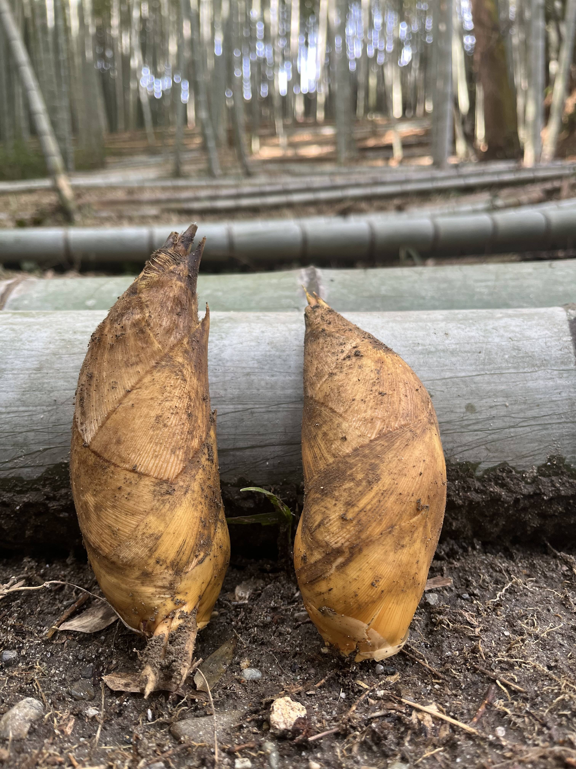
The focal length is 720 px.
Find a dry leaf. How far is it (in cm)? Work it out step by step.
Location: (92, 619)
Opposite edges: (58, 629), (114, 611)
Span in pixels = sqrt((114 - 58)^2 + (629 - 611)^2) = 59 px
True span ≈ 4.3 cm
Depth = focal length * true span / span in pixels = 720 * 4.3 / 59 = 52.5 cm
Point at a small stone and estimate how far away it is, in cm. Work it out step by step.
Location: (204, 727)
Opposite edges: (172, 734), (241, 717)
Span in pixels = sqrt((241 - 172)^2 + (734 - 717)^2) = 71 px
True span ≈ 4.3 cm
Depth = focal length * true span / span in pixels = 720 * 4.3 / 71 = 43.6 cm
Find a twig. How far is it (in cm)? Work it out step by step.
Location: (213, 715)
Opposite edges: (199, 667), (217, 764)
Span in pixels = sqrt((217 - 199)^2 + (764 - 667)^2) = 99 px
True span ≈ 5.8 cm
Depth = focal length * true span / span in pixels = 720 * 5.8 / 99 = 42.2 cm
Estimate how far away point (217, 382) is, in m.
0.60
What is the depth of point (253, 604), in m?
0.54
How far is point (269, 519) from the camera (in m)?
0.57
